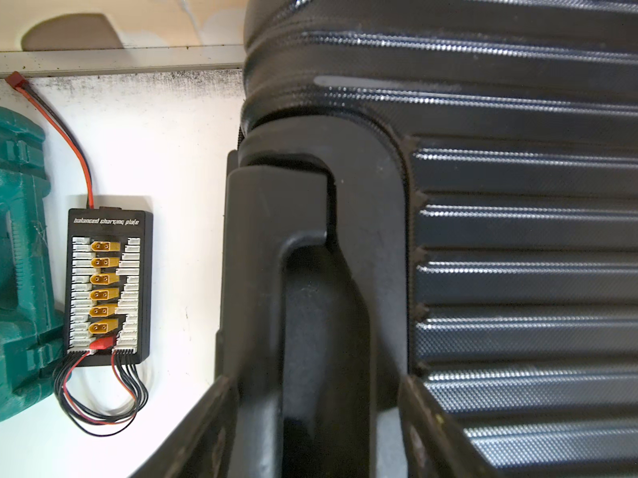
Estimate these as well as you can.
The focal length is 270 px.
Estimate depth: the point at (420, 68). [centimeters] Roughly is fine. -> It's roughly 10cm from the lens.
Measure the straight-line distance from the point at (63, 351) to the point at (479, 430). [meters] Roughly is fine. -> Looks like 0.33m.
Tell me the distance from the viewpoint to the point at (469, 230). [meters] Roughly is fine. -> The camera is 0.10m from the point at (469, 230).
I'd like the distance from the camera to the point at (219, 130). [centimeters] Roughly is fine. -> 29cm or so.
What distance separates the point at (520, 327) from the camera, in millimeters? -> About 103mm from the camera.
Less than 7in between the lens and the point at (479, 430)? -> yes
